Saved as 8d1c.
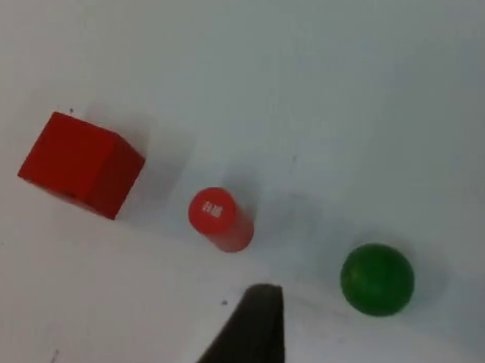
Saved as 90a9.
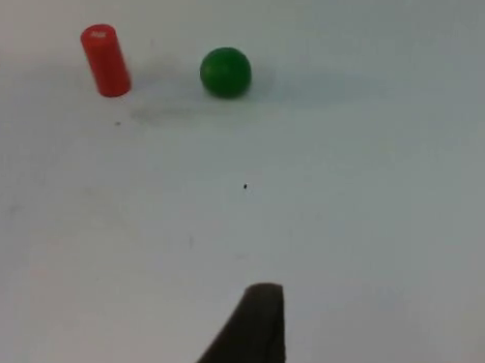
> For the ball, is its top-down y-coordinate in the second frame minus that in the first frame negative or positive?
Negative
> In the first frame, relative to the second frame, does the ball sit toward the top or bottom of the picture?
Bottom
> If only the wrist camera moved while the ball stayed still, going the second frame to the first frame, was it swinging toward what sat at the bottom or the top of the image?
The top
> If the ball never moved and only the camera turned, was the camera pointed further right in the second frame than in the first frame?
Yes
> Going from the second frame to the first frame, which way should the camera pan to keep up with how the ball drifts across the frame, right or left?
Right
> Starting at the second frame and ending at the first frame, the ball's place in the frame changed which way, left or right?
Right
